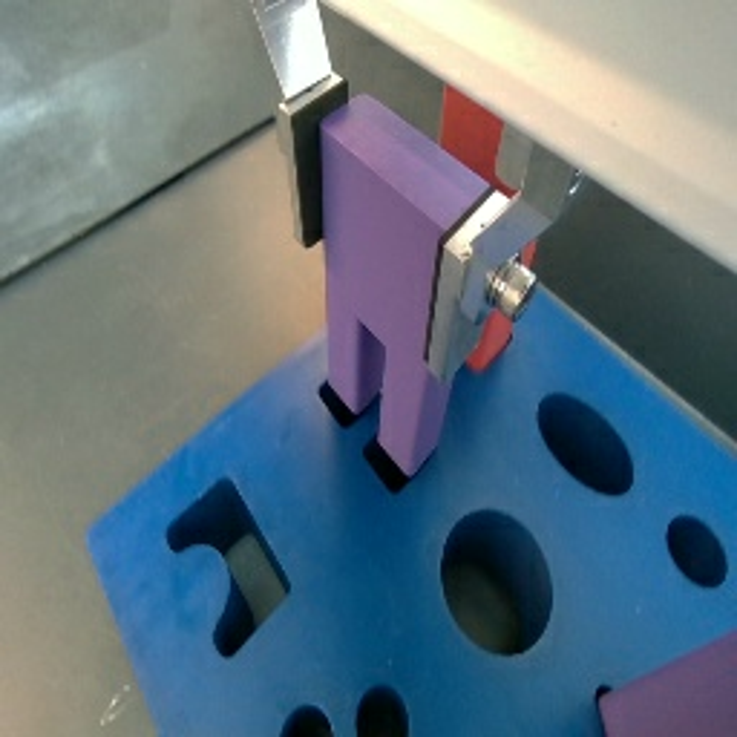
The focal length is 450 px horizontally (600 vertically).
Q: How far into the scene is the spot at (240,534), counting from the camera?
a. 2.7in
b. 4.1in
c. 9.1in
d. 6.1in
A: c. 9.1in
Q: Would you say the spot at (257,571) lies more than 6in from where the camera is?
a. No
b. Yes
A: b. Yes
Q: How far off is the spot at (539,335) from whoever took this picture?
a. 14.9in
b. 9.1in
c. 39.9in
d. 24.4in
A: b. 9.1in
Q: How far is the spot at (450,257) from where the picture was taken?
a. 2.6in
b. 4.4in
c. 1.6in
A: b. 4.4in
